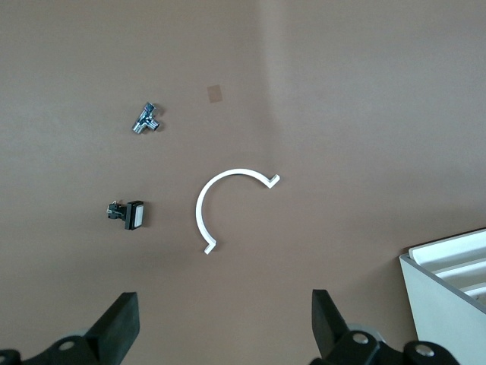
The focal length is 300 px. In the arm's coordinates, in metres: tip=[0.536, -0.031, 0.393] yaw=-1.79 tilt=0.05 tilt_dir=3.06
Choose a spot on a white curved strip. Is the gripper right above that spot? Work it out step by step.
White curved strip: at (237, 171)
Going straight down, the gripper lands at: (238, 190)
Gap right in the image ≈ -0.002 m
Gap up in the image ≈ 0.036 m
Image right, in the arm's axes = (cos(yaw), sin(yaw)) = (cos(-1.79), sin(-1.79)) = (-0.217, -0.976)
Image up, in the arm's axes = (-sin(yaw), cos(yaw)) = (0.976, -0.217)
Move = gap right · image right + gap up · image up = -0.002 · (-0.217, -0.976) + 0.036 · (0.976, -0.217) = (0.036, -0.006) m
New position = tip + move = (0.536, -0.031) + (0.036, -0.006) = (0.572, -0.037) m
Length of the move = √(0.036² + (-0.006)²) = 0.036 m
Lined up (within 0.02 m)? 0.036 ≥ 0.02, so no
